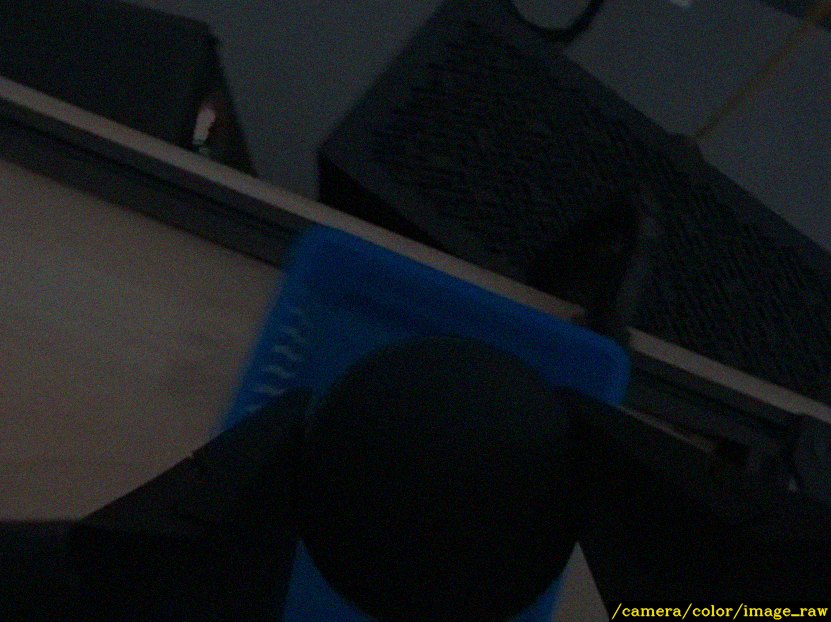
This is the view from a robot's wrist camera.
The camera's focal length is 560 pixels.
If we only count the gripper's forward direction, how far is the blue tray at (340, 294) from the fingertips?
11.4 centimeters

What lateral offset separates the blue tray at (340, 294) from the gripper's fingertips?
left by 2.4 centimeters

